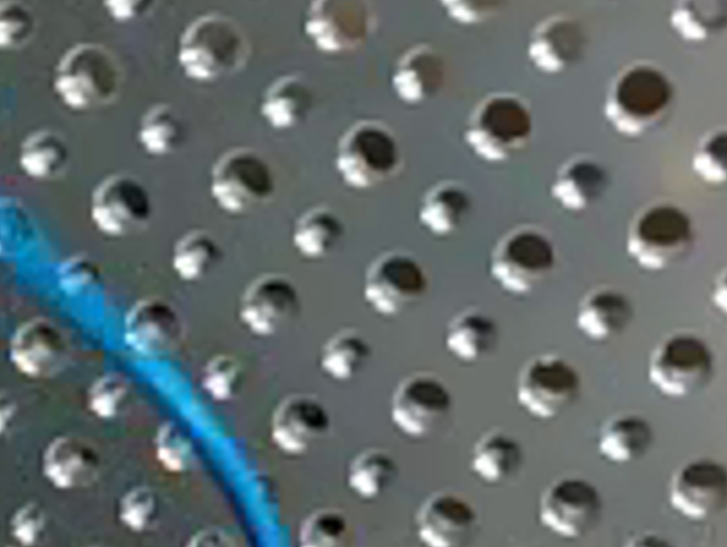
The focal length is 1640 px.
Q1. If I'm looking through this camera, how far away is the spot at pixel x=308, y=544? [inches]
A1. 10.5in

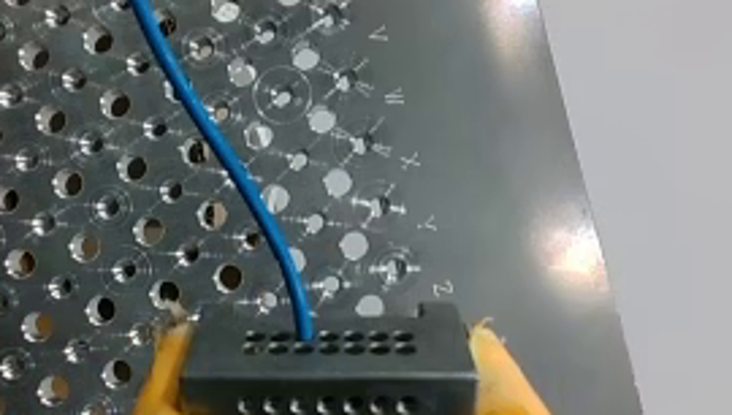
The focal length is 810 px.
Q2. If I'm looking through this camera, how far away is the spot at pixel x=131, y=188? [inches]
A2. 9.7in

